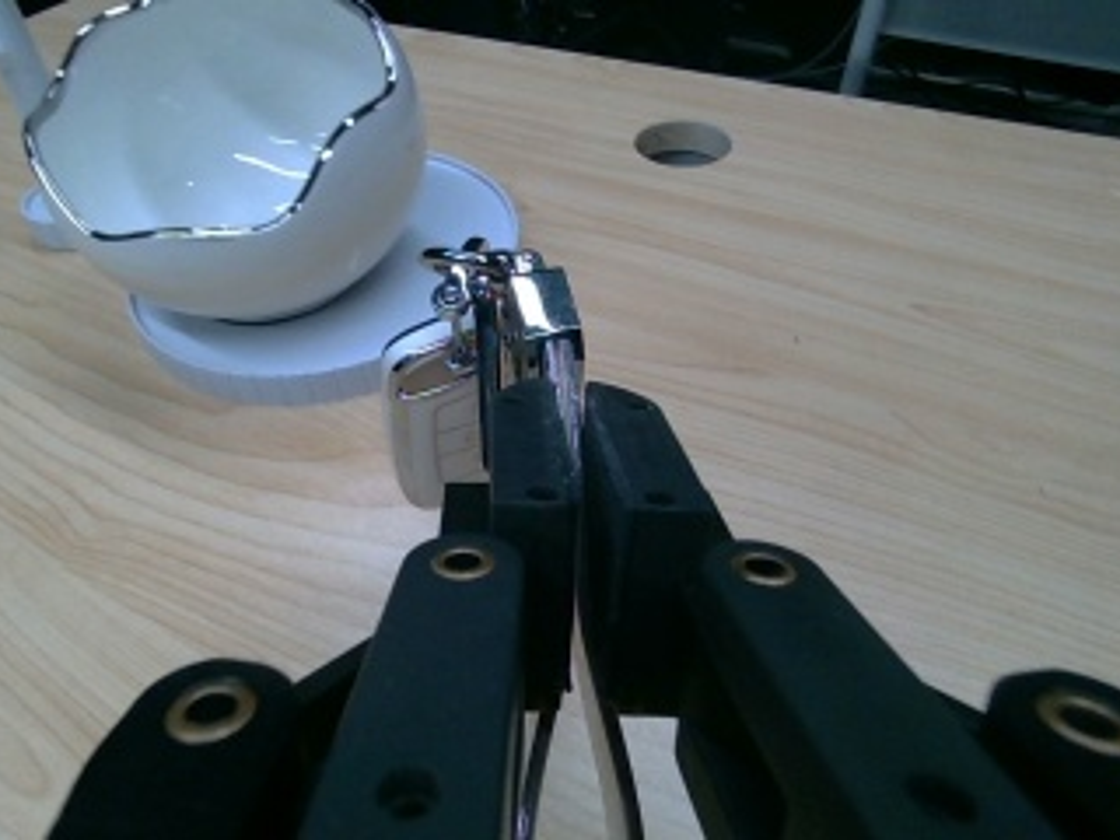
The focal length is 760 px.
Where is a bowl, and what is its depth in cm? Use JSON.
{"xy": [225, 127], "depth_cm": 31.9}
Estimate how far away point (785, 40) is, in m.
1.865
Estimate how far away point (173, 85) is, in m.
0.302
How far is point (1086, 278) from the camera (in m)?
0.302
